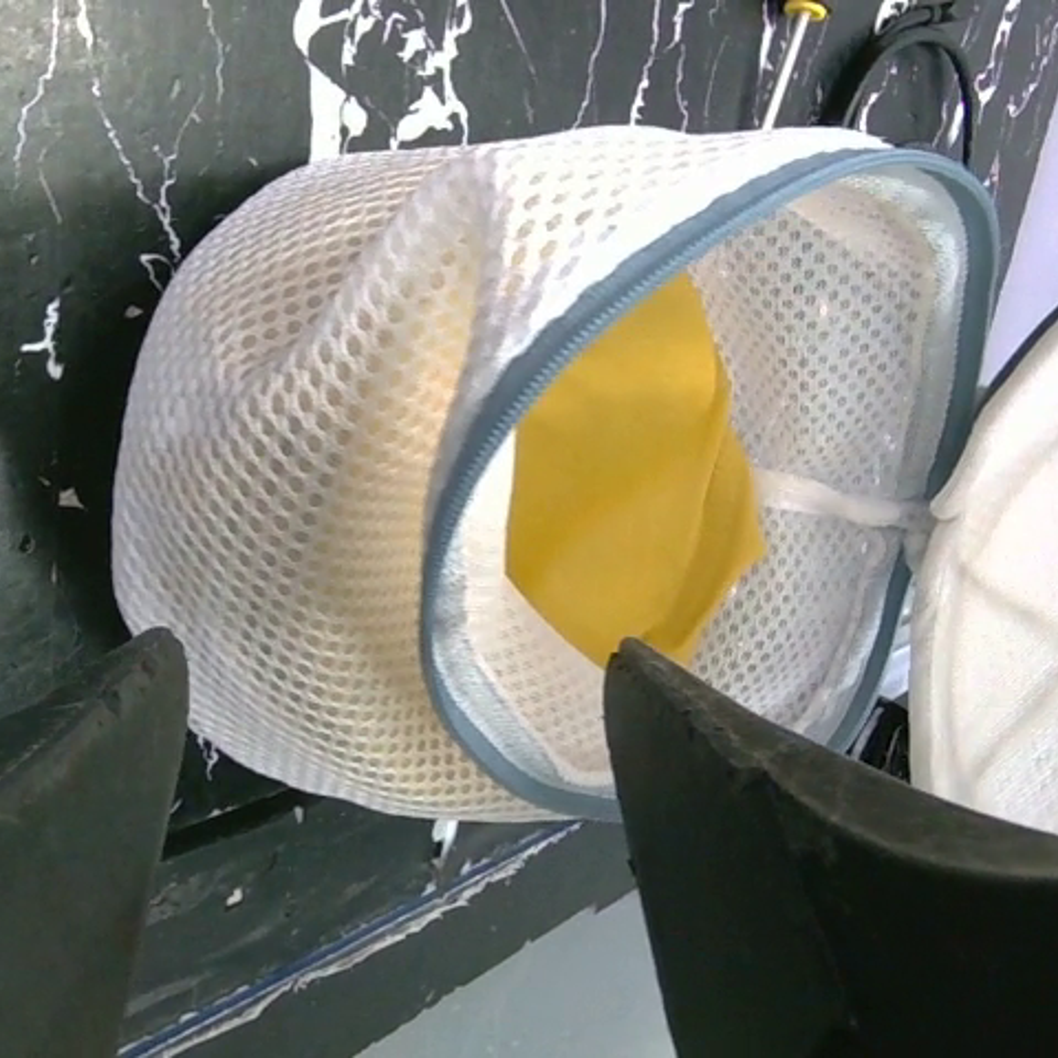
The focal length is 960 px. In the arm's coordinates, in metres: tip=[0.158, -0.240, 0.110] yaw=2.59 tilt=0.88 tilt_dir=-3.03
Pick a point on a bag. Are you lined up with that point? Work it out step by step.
Bag: at (419, 285)
Going straight down, the gripper lands at: (350, 630)
Offset right in the picture ≈ 0.005 m
Offset up in the picture ≈ 0.056 m
Picture right, in the arm's axes = (cos(yaw), sin(yaw)) = (cos(2.59), sin(2.59)) = (-0.852, 0.524)
Picture up, in the arm's axes = (-sin(yaw), cos(yaw)) = (-0.524, -0.852)
Move = offset right · picture right + offset up · picture up = 0.005 · (-0.852, 0.524) + 0.056 · (-0.524, -0.852) = (-0.034, -0.045) m
Target = tip + move = (0.158, -0.240) + (-0.034, -0.045) = (0.124, -0.285) m
Length of the move = √((-0.034)² + (-0.045)²) = 0.056 m
Lined up (within 0.02 m)? 0.056 ≥ 0.02, so no
